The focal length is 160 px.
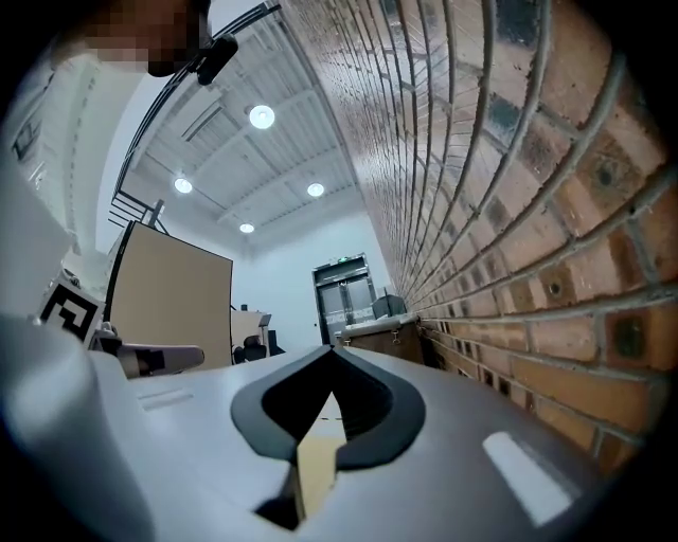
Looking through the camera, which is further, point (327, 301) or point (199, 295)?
point (327, 301)

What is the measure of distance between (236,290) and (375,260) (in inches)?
192.56

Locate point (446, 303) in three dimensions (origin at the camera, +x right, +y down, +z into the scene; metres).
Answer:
(0.380, 0.125, 0.488)

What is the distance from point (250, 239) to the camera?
21.197 feet

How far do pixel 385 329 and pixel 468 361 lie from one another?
364mm

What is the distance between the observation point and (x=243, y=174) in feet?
13.114

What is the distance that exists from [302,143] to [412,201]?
15.384ft

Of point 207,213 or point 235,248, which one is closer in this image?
point 207,213

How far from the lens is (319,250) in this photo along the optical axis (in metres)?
5.267

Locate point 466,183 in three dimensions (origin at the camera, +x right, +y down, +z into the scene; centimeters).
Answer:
(22.3, -14.5, 21.2)

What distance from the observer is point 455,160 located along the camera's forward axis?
215 mm

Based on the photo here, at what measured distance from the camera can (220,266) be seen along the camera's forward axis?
122.3 centimetres

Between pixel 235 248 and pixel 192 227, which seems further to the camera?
pixel 235 248

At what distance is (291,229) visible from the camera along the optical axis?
5886 mm

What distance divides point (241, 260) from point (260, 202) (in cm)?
236.3

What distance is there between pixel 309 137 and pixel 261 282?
5.051 m

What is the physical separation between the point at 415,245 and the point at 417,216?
203mm

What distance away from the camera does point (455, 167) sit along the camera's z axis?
0.225 meters

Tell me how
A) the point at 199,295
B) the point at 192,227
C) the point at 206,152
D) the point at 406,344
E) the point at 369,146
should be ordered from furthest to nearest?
the point at 192,227 → the point at 206,152 → the point at 199,295 → the point at 369,146 → the point at 406,344

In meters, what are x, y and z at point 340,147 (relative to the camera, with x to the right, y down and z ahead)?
(0.083, -3.240, 3.726)

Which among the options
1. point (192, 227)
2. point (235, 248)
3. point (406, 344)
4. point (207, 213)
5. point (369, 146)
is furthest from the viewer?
point (235, 248)

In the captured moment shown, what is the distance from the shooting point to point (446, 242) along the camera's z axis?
377mm

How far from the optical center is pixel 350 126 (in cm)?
125.5
